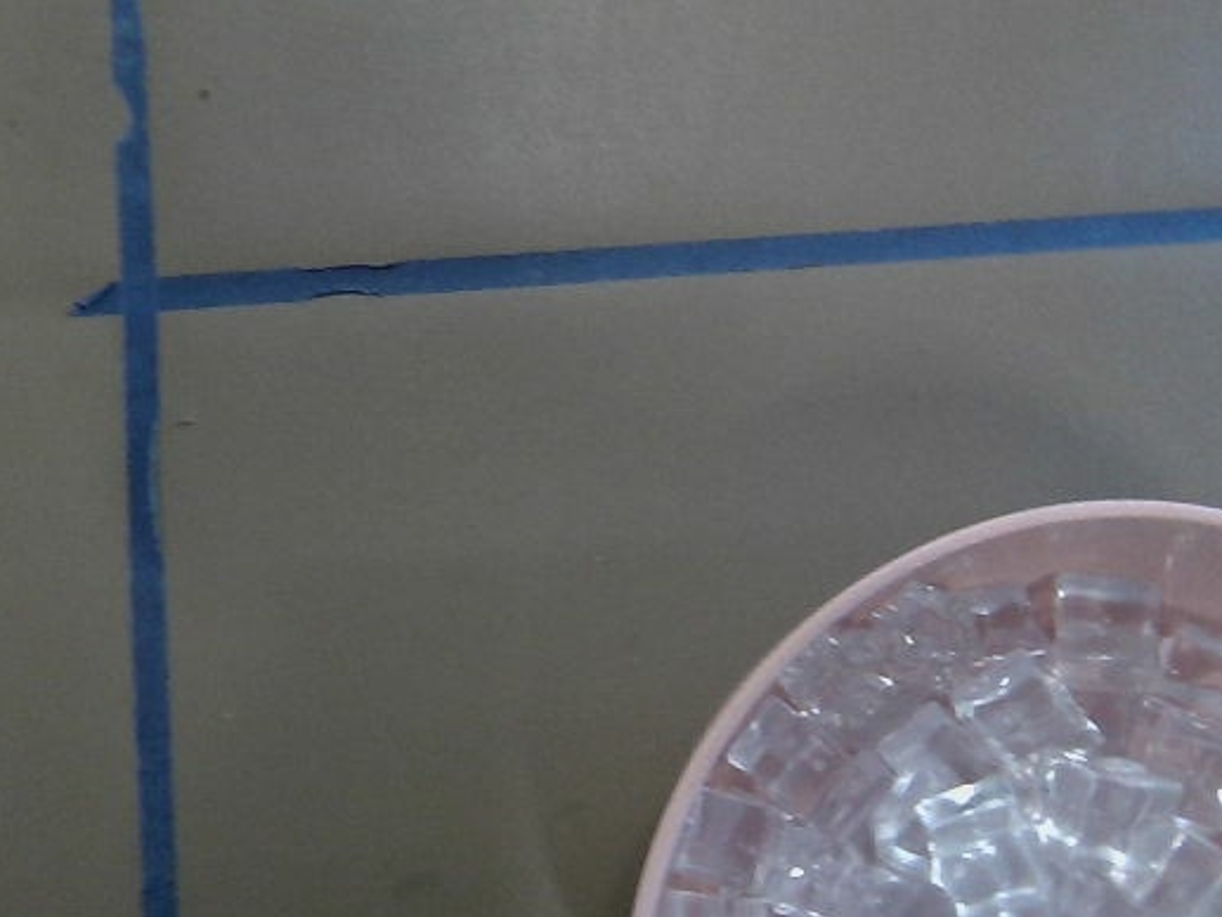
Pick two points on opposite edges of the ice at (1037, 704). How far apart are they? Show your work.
Physical size ≈ 2.2 cm
Edges: (1001, 748), (1057, 681)
Size in pixels = sqrt((1057 - 1001)^2 + (748 - 681)^2) = 87 px
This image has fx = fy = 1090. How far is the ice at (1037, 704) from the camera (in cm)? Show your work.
Depth = focal length * physical size / size in pixels = 1090 * 2.2 / 87 = 27.6 cm
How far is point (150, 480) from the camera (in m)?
0.311
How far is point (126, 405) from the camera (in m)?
0.312
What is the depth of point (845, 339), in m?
0.321
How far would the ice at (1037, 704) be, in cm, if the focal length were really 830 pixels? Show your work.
Depth = focal length * physical size / size in pixels = 830 * 2.2 / 87 = 21.0 cm
